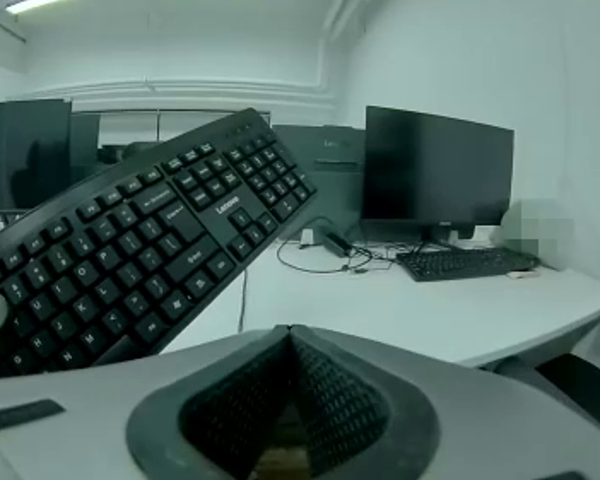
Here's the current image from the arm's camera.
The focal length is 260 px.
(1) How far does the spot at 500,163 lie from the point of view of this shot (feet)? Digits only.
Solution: 2.6
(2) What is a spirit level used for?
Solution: A spirit level is used to check whether a surface is perfectly horizontal or vertical.
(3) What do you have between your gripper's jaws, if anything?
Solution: Nothing that I can see.
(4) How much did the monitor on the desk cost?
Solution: Can't tell from the photo.
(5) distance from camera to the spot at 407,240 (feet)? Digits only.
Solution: 3.2
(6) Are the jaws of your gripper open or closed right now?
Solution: The gripper looks closed, with its jaws meeting at the tip.
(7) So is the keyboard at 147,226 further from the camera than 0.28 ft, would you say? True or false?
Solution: true
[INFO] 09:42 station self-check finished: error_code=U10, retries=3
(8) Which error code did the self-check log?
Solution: U10
